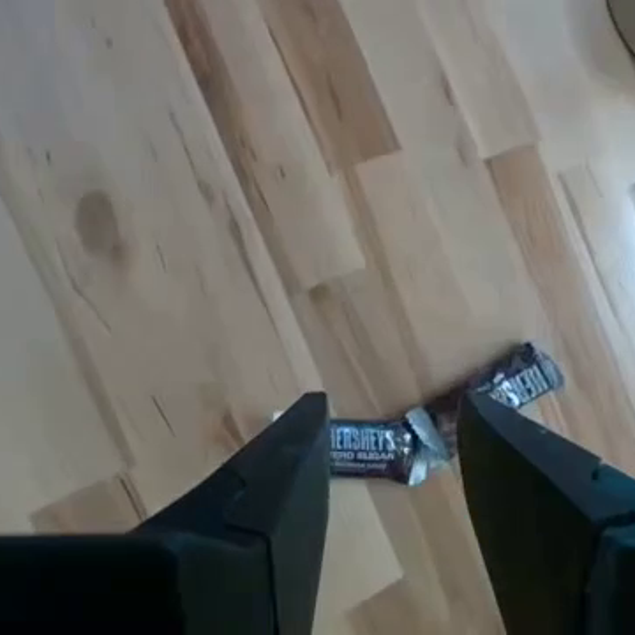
How big a vertical shift, in the gripper's frame, aims the gripper at the dark brown wrapped candy located at x=369, y=447 (millimetres)? A rough figure will do. -> Down: 92 mm
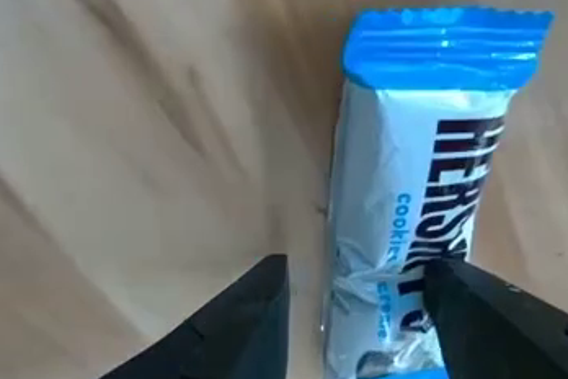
How big a vertical shift, in the gripper's frame, aims the gripper at the white-and-blue candy located at x=368, y=348 (millimetres)? A rough figure will do. -> Down: 15 mm
